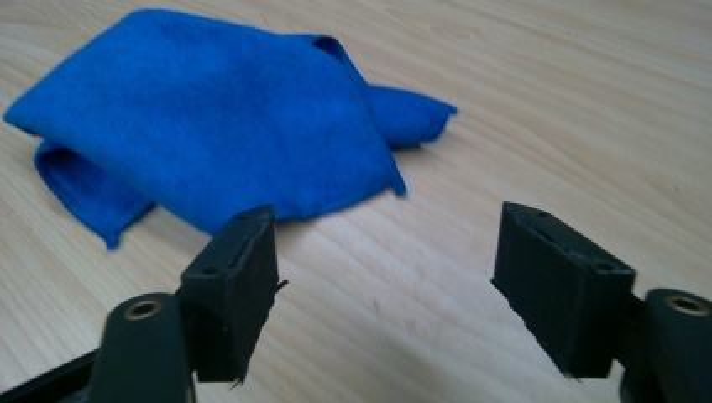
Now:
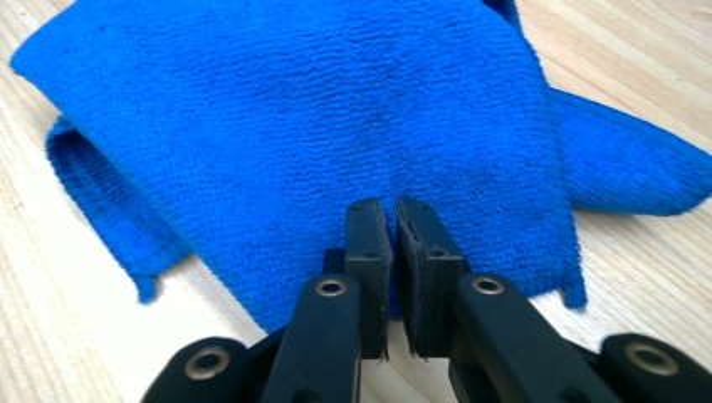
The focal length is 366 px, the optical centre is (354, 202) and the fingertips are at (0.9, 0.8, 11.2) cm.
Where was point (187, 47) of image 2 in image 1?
[132, 91]
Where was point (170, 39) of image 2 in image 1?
[120, 87]
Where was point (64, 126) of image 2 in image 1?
[49, 146]
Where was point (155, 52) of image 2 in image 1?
[111, 96]
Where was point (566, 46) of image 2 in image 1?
[381, 63]
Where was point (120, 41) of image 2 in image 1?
[87, 91]
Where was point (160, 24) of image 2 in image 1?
[111, 80]
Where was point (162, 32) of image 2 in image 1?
[113, 84]
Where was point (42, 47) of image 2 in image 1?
[32, 101]
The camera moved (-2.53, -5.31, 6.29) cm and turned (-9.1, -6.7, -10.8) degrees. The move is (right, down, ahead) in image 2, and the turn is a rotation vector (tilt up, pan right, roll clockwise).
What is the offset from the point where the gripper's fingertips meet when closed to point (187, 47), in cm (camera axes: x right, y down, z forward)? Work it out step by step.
Match in image 1: (132, 91)
Lens distortion: small
Without the rotation = (132, 91) rotated by (9.1, 6.7, 10.8) degrees = (203, -4)
Shift in y = -4 - 47 = -51 px
Pixels from centre = -4 - 202 = -206 px
Depth = (focal length × move down - pixels from centre × move ahead) / shift = (366 × (-5.31) - (-206) × 6.29) / (-51) = (-1943.46 - (-1295.74)) / (-51) = -647.72 / (-51) = 12.7 cm
Right of the camera = (x - centre x) × depth / focal length = (187 - 354) × 12.7 / 366 = -5.8 cm
Down from the camera = (y - centre y) × depth / focal length = (47 - 202) × 12.7 / 366 = -5.4 cm
Offset = (right, down, depth) - fingertips = (-5.8, -5.4, 12.7) - (0.9, 0.8, 11.2) = (-6.7, -6.2, 1.5) cm
Between the fingers? no
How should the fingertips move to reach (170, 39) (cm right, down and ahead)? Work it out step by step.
Match in image 1: (120, 87)
Lens distortion: small
Without the rotation = (120, 87) rotated by (9.1, 6.7, 10.8) degrees = (193, -10)
Shift in y = -10 - 39 = -49 px
Pixels from centre = -10 - 202 = -212 px
Depth = (focal length × move down - pixels from centre × move ahead) / shift = (366 × (-5.31) - (-212) × 6.29) / (-49) = (-1943.46 - (-1333.48)) / (-49) = -609.98 / (-49) = 12.4 cm
Right of the camera = (x - centre x) × depth / focal length = (170 - 354) × 12.4 / 366 = -6.2 cm
Down from the camera = (y - centre y) × depth / focal length = (39 - 202) × 12.4 / 366 = -5.5 cm
Offset = (right, down, depth) - fingertips = (-6.2, -5.5, 12.4) - (0.9, 0.8, 11.2) = (-7.1, -6.3, 1.2) cm
Between the fingers? no
